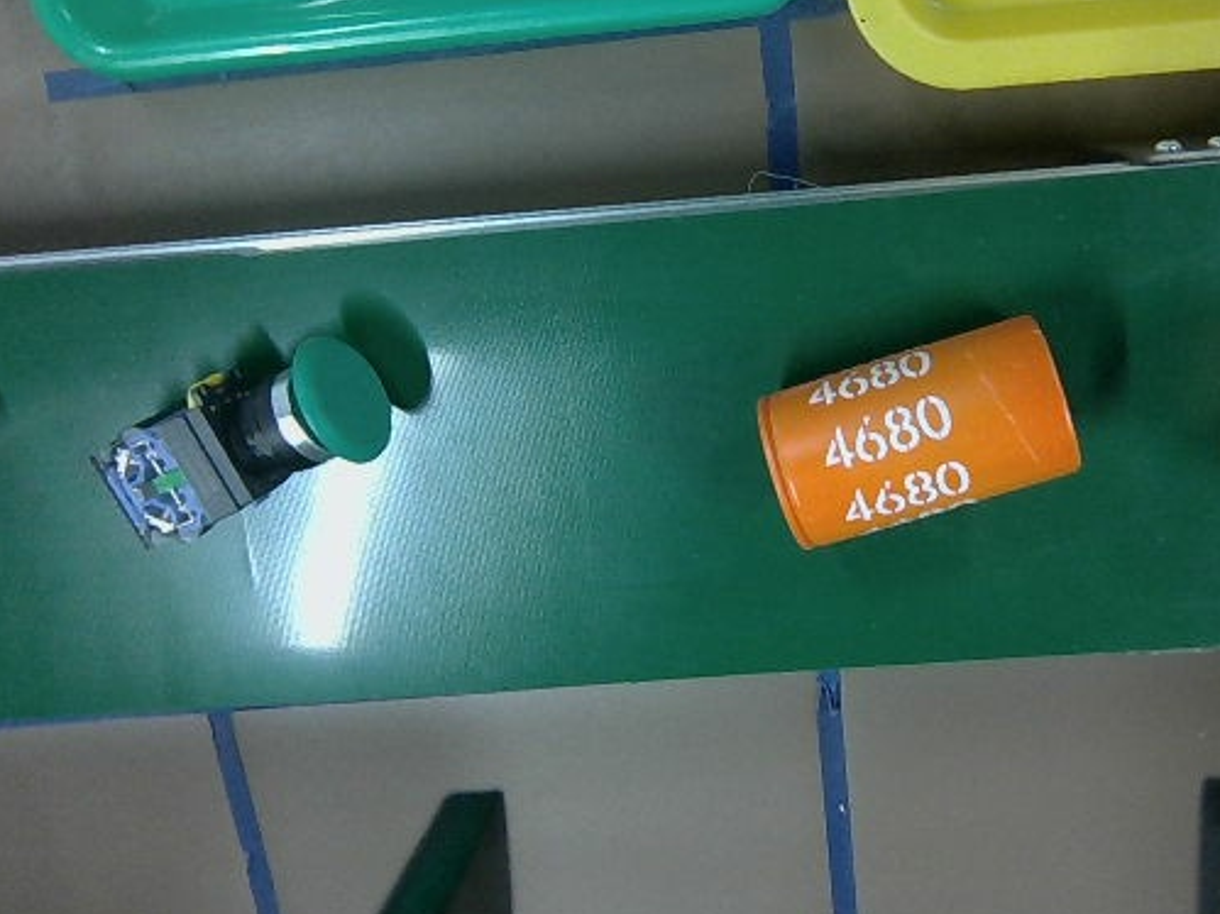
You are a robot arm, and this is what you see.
**Question:** Planning a pinch grasp on the orange plastic cylinder near (940, 426): how wide is it?
**Answer:** 4.5 centimetres.

**Question:** The orange plastic cylinder near (940, 426): how long?
**Answer:** 8.0 centimetres.

